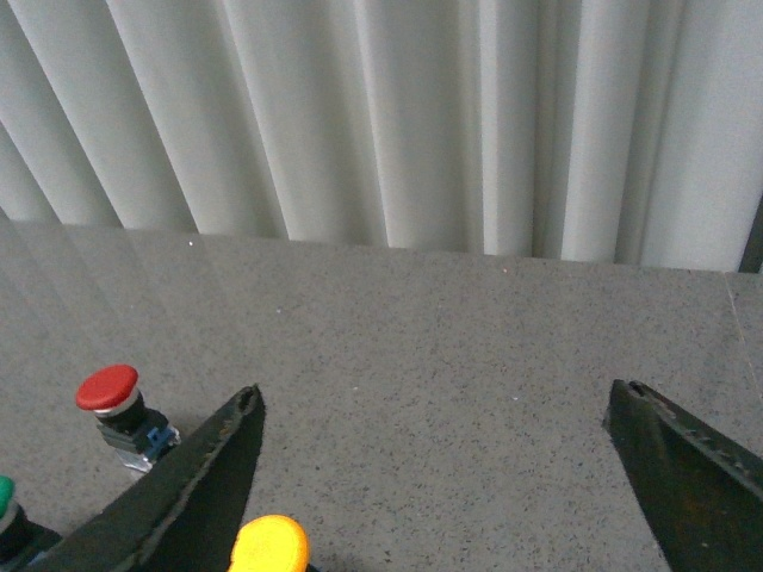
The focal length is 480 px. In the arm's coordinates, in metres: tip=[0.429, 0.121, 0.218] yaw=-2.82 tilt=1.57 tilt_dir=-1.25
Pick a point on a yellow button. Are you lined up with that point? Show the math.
Yellow button: pixel (271, 545)
Spot straight below the gripper: below the picture
Gap right in the picture ≈ -0.075 m
Gap up in the picture ≈ 0.045 m
Picture right, in the arm's axes = (cos(yaw), sin(yaw)) = (cos(-2.82), sin(-2.82)) = (-0.949, -0.316)
Picture up, in the arm's axes = (-sin(yaw), cos(yaw)) = (0.316, -0.949)
Move = gap right * picture right + gap up * picture up = -0.075 * (-0.949, -0.316) + 0.045 * (0.316, -0.949) = (0.085, -0.019) m
New position = tip + move = (0.429, 0.121) + (0.085, -0.019) = (0.514, 0.102) m
Length of the move = sqrt(0.085^2 + (-0.019)^2) = 0.087 m
Lined up (within 0.02 m)? 0.087 >= 0.02, so no
